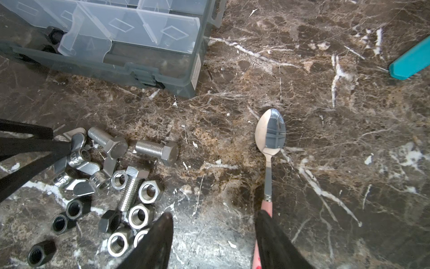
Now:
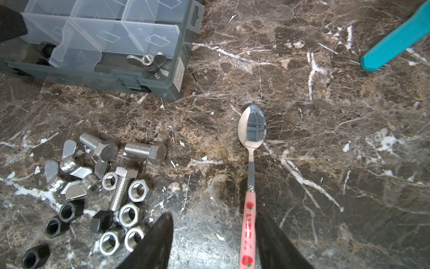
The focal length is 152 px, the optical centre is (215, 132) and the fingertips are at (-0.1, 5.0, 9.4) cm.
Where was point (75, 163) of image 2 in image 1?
[82, 158]
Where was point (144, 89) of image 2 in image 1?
[158, 85]
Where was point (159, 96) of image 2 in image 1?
[172, 93]
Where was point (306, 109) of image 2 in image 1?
[327, 116]
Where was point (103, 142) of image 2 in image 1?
[113, 139]
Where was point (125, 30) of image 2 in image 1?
[140, 19]
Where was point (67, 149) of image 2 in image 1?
[74, 143]
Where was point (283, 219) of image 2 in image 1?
[299, 230]
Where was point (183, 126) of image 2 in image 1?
[196, 127]
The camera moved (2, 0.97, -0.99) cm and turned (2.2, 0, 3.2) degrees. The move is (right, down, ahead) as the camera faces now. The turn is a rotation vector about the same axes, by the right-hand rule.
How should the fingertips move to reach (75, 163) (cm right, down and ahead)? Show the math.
In image 1: (82, 158)
Lens distortion: small
Without the rotation = (82, 158) rotated by (-2.2, 0, -3.2) degrees = (83, 172)
Parallax in y = 172 − 163 = 9 px, too small to triangulate
Depth by eye ≈ 19.7 cm
Right of the camera ≈ -18.3 cm
Down from the camera ≈ 3.7 cm
From the fingertips = (right, down, depth) − fingertips = (-18.3, 3.7, 19.7) − (-0.1, 5.0, 9.4) = (-18.2, -1.3, 10.3) cm
If I closed now, would that point be between the fingertips? no
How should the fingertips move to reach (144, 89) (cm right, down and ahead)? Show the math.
In image 1: (158, 85)
Lens distortion: small
Without the rotation = (158, 85) rotated by (-2.2, 0, -3.2) degrees = (156, 95)
Parallax in x = 156 − 144 = 12 px
Pixels from centre = 156 − 215 = -59 px
Depth = (focal length × move right − pixels from centre × move ahead) ÷ parallax = (152 × 2 − (-59) × (-0.99)) ÷ 12 = (304 − 58.41) ÷ 12 = 245.59 ÷ 12 = 20.5 cm
Right of the camera ≈ -9.6 cm
Down from the camera ≈ -5.5 cm
From the fingertips = (right, down, depth) − fingertips = (-9.6, -5.5, 20.5) − (-0.1, 5.0, 9.4) = (-9.5, -10.5, 11.1) cm
If I closed now, would that point be between the fingertips? no
